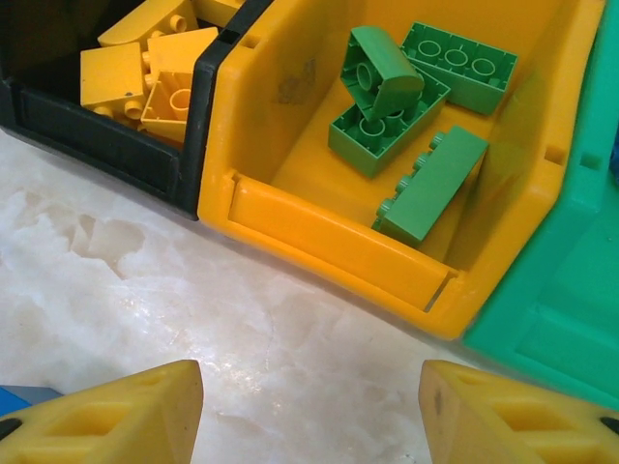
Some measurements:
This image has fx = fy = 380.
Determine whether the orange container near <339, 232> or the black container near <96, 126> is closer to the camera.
the orange container
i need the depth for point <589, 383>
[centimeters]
around 13.5 centimeters
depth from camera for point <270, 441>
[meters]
around 0.160 meters
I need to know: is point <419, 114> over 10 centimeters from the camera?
yes
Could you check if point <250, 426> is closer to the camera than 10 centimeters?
no
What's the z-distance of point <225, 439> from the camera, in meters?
around 0.160 meters
